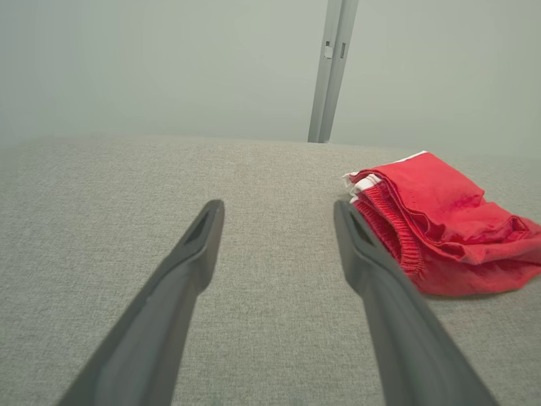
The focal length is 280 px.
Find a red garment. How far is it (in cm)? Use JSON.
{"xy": [469, 250], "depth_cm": 19.4}
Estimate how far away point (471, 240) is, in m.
0.210
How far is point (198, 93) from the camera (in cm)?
71.9
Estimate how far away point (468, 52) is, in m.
0.692
